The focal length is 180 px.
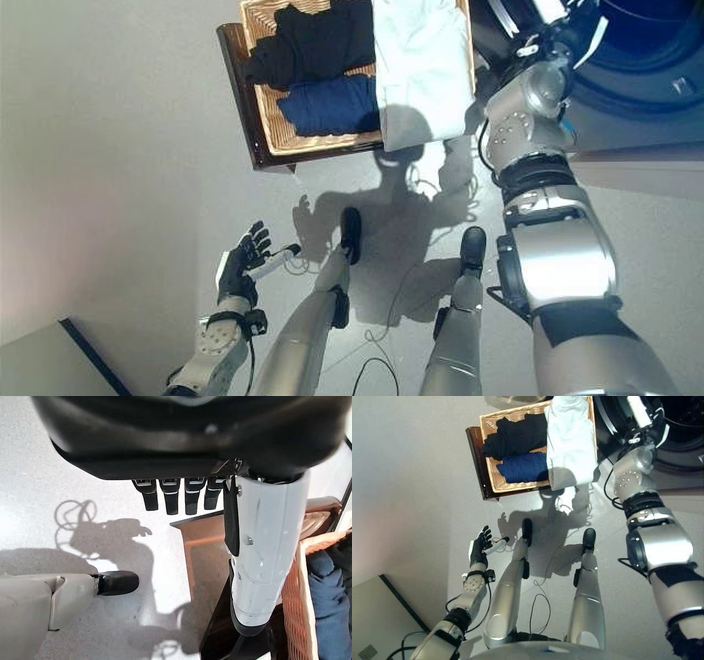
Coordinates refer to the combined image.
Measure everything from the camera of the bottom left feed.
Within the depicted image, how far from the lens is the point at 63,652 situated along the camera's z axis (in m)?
0.43

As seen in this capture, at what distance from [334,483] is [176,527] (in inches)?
43.63

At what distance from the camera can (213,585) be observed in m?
0.59

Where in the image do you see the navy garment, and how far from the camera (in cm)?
(332, 599), 27.1 cm

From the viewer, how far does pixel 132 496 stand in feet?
1.91

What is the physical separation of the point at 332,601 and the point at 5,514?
2.342ft

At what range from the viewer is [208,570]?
0.60 meters

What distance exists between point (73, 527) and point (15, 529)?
5.05 inches

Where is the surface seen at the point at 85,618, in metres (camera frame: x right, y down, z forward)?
(-0.248, 0.243, 0.461)

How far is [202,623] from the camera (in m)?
0.56

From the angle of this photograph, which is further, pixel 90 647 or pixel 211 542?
pixel 211 542

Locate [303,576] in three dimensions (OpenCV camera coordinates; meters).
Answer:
(0.178, 0.074, 0.259)

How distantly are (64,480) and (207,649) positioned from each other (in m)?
0.64

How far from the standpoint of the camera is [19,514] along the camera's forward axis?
1.509 ft

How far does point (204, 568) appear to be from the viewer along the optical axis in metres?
0.60

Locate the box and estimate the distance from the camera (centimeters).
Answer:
(214, 555), 61.9 centimeters

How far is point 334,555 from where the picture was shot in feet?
0.97
